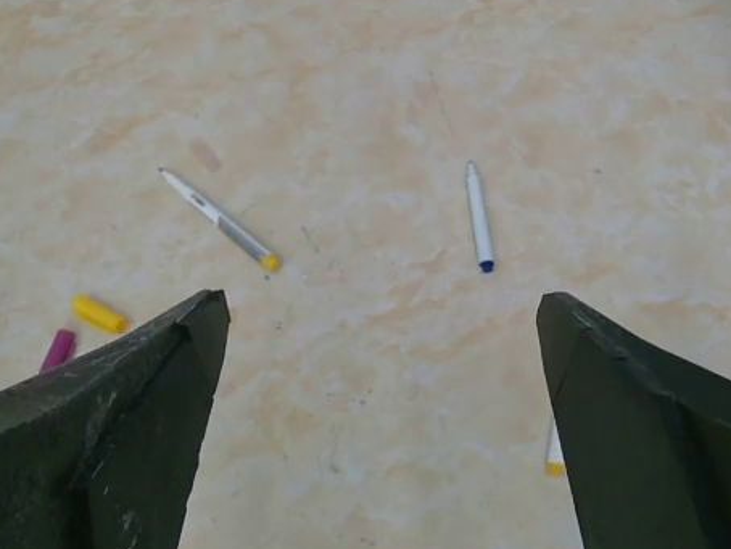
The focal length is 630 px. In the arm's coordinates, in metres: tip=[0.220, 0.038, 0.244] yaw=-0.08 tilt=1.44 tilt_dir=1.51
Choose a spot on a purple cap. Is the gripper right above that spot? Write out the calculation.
Purple cap: pixel (57, 348)
Going straight down, the gripper lands at: (450, 478)
Error right in the image ≈ -0.255 m
Error up in the image ≈ 0.084 m
Image right, in the arm's axes = (cos(yaw), sin(yaw)) = (cos(-0.08), sin(-0.08)) = (0.997, -0.080)
Image up, in the arm's axes = (-sin(yaw), cos(yaw)) = (0.080, 0.997)
Move = error right × image right + error up × image up = -0.255 × (0.997, -0.080) + 0.084 × (0.080, 0.997) = (-0.248, 0.104) m
Goal = tip + move = (0.220, 0.038) + (-0.248, 0.104) = (-0.028, 0.142) m
Distance to move = √((-0.248)² + 0.104²) = 0.269 m
Lined up (within 0.02 m)? 0.269 ≥ 0.02, so no
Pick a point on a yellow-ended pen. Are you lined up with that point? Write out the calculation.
Yellow-ended pen: pixel (219, 219)
Going straight down, the gripper lands at: (450, 478)
Error right in the image ≈ -0.156 m
Error up in the image ≈ 0.175 m
Image right, in the arm's axes = (cos(yaw), sin(yaw)) = (cos(-0.08), sin(-0.08)) = (0.997, -0.080)
Image up, in the arm's axes = (-sin(yaw), cos(yaw)) = (0.080, 0.997)
Move = error right × image right + error up × image up = -0.156 × (0.997, -0.080) + 0.175 × (0.080, 0.997) = (-0.142, 0.187) m
Goal = tip + move = (0.220, 0.038) + (-0.142, 0.187) = (0.078, 0.225) m
Distance to move = √((-0.142)² + 0.187²) = 0.235 m
Lined up (within 0.02 m)? 0.235 ≥ 0.02, so no
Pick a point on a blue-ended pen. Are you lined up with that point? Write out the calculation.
Blue-ended pen: pixel (479, 216)
Going straight down, the gripper lands at: (450, 478)
Error right in the image ≈ 0.026 m
Error up in the image ≈ 0.161 m
Image right, in the arm's axes = (cos(yaw), sin(yaw)) = (cos(-0.08), sin(-0.08)) = (0.997, -0.080)
Image up, in the arm's axes = (-sin(yaw), cos(yaw)) = (0.080, 0.997)
Move = error right × image right + error up × image up = 0.026 × (0.997, -0.080) + 0.161 × (0.080, 0.997) = (0.039, 0.158) m
Goal = tip + move = (0.220, 0.038) + (0.039, 0.158) = (0.259, 0.196) m
Distance to move = √(0.039² + 0.158²) = 0.163 m
Lined up (within 0.02 m)? 0.163 ≥ 0.02, so no
